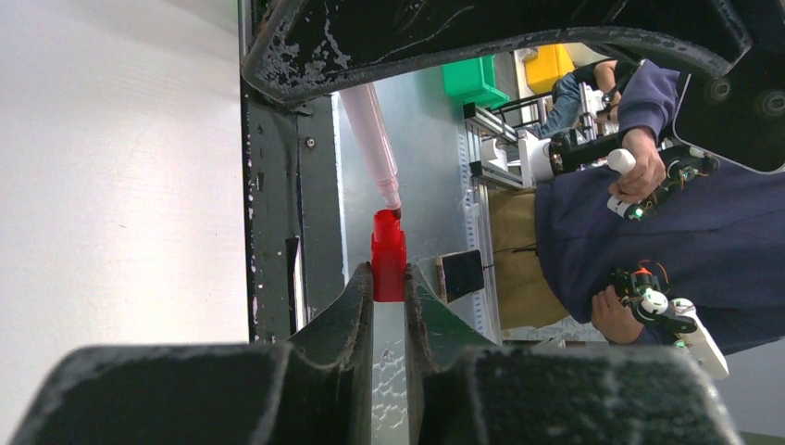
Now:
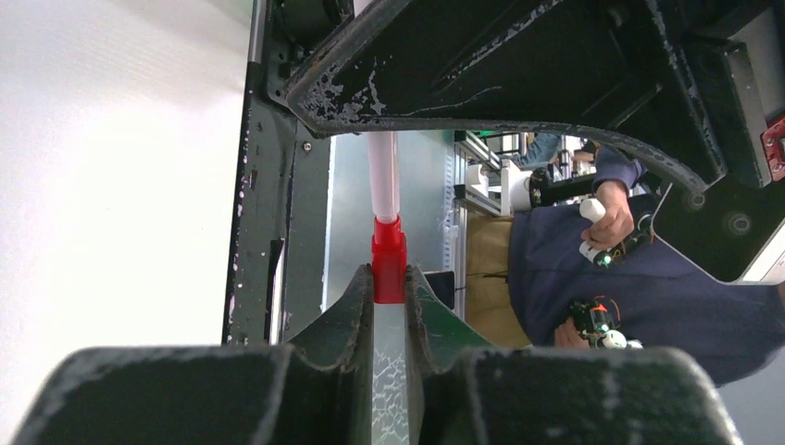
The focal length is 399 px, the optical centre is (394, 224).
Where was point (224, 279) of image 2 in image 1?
[244, 281]
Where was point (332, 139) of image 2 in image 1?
[335, 129]
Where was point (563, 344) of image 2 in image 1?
[601, 311]
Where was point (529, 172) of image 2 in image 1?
[548, 139]
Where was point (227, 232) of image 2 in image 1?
[241, 235]
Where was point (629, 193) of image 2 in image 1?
[660, 145]
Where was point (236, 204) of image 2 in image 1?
[246, 207]
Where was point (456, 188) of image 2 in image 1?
[472, 166]
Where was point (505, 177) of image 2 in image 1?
[523, 148]
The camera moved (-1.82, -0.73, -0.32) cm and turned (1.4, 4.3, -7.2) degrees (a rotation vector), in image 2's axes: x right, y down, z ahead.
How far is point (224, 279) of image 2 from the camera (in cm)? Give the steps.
Match in image 1: (244, 281)
Lens distortion: small
Without the rotation = (244, 281) rotated by (-1.4, -4.3, 7.2) degrees = (201, 271)
Parallax in x = 201 - 224 = -23 px
Pixels from centre = 201 - 394 = -193 px
Depth = (focal length * move right - pixels from centre * move ahead) / parallax = (399 * (-1.82) - (-193) * (-0.32)) / (-23) = (-726.18 - 61.76) / (-23) = -787.94 / (-23) = 34.3 cm
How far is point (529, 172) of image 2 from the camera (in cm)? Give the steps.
Match in image 1: (548, 139)
Lens distortion: small
Without the rotation = (548, 139) rotated by (-1.4, -4.3, 7.2) degrees = (522, 169)
Parallax in x = 522 - 529 = -7 px, too small to triangulate
Depth by eye ~ 101.9 cm
